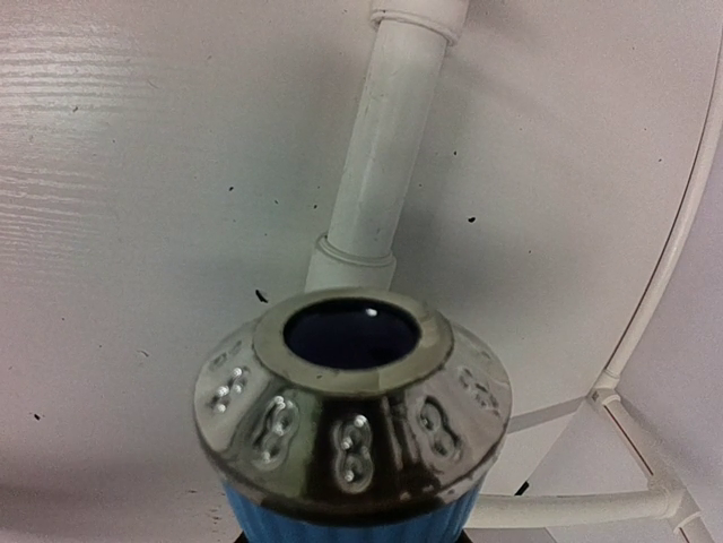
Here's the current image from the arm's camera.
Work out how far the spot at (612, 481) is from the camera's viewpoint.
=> around 15.0 inches
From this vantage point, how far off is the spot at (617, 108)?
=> around 8.1 inches
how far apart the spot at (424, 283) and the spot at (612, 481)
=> around 17.4 inches
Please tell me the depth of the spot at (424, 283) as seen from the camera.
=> around 7.9 inches
